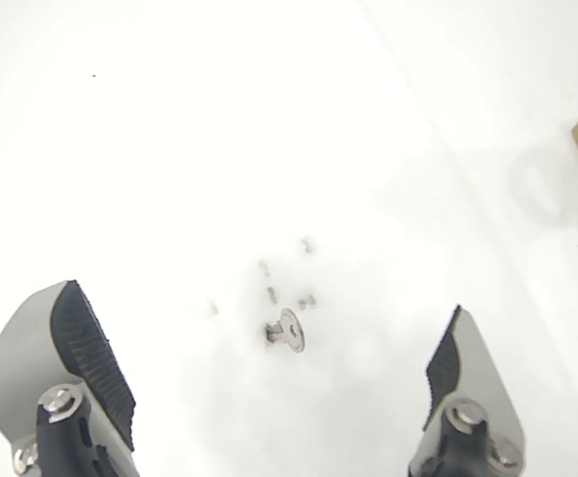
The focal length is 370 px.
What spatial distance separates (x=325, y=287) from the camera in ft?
0.56

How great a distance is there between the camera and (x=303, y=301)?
0.564 feet

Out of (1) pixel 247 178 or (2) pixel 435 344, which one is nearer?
(2) pixel 435 344

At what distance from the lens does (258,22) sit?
8.86 inches

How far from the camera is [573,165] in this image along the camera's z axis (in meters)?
0.16

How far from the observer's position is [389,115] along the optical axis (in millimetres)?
186

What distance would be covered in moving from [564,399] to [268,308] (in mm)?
130

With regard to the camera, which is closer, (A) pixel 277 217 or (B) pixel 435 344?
(B) pixel 435 344

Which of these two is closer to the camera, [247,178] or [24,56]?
[247,178]

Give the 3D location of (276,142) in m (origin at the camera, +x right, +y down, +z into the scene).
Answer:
(-0.007, -0.050, 0.200)

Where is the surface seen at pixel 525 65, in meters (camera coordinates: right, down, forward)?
(0.108, -0.079, 0.176)

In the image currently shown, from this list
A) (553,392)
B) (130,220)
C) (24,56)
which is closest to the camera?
(553,392)

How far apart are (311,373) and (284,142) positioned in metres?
0.12

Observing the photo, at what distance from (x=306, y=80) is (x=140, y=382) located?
18.3 centimetres

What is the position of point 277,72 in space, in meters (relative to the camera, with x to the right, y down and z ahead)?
(-0.006, -0.089, 0.212)

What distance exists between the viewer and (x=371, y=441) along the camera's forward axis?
0.15 metres

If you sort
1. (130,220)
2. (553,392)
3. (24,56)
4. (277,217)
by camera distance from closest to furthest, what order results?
(553,392) → (277,217) → (130,220) → (24,56)

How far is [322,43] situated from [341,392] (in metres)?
0.18

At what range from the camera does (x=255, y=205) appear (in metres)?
0.19

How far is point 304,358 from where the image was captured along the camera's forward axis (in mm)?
164

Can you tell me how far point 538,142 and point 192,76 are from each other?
0.609 ft

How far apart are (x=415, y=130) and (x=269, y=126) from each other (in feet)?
0.24

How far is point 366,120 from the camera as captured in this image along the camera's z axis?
18.9 cm
